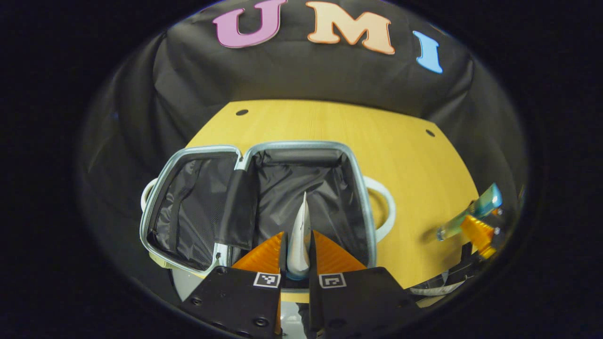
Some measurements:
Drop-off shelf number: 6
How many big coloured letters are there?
There are three big coloured letters.
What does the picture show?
A fisheye view shows a gripper holding a pale, pointed object in front of an open case on a wooden table, with colourful letters on a dark backdrop.
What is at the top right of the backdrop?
A blue letter I
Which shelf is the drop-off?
The drop-off is shelf 6.
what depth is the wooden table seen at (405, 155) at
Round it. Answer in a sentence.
The camera's distance to the wooden table seen at (405, 155) comes out to 39 cm.
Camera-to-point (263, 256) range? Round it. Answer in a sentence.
Point (263, 256) sits 9 cm from the camera.
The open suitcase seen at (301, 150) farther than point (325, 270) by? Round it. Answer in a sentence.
The distance from the camera to the open suitcase seen at (301, 150) minus the distance to point (325, 270) comes out to 23 cm.
